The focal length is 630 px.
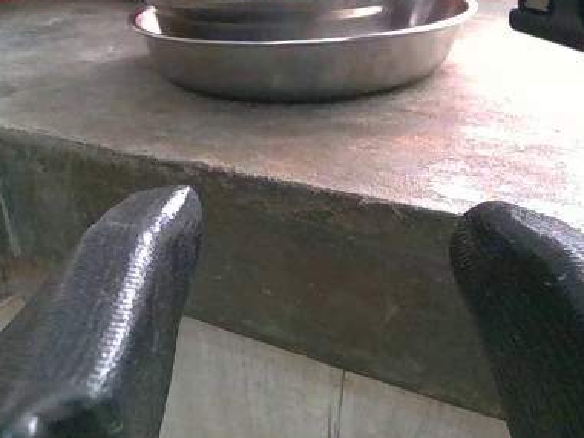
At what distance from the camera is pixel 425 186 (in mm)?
212

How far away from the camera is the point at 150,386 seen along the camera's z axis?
73 mm

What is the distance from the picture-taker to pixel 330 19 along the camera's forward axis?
0.298 metres

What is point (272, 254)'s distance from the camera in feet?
0.774

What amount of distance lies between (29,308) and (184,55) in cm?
23.8

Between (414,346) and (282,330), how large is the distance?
0.055 metres

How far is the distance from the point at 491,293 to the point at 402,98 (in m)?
0.217

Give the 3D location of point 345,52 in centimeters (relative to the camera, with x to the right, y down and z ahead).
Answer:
(2.3, -7.2, 26.7)

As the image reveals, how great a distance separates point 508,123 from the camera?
0.866 feet

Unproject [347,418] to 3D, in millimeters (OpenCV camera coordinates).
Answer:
(25, 92, 297)

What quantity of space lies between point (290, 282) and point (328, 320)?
0.79 inches

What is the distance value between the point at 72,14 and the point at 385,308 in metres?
0.435

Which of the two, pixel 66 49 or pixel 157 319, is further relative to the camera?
pixel 66 49

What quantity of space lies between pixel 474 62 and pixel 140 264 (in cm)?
31.5

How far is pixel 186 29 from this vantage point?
1.007 ft

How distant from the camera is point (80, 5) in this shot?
57.8 centimetres

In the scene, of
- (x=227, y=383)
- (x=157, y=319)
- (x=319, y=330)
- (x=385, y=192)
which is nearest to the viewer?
(x=157, y=319)

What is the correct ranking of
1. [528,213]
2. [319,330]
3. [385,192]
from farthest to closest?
[319,330] → [385,192] → [528,213]

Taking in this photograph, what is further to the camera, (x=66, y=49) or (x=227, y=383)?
(x=66, y=49)

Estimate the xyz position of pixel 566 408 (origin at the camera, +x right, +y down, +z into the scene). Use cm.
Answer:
(3.0, 2.1, 7.0)

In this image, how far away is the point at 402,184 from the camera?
0.214 meters

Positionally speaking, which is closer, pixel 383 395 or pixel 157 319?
pixel 157 319

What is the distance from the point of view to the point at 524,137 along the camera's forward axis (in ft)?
0.818
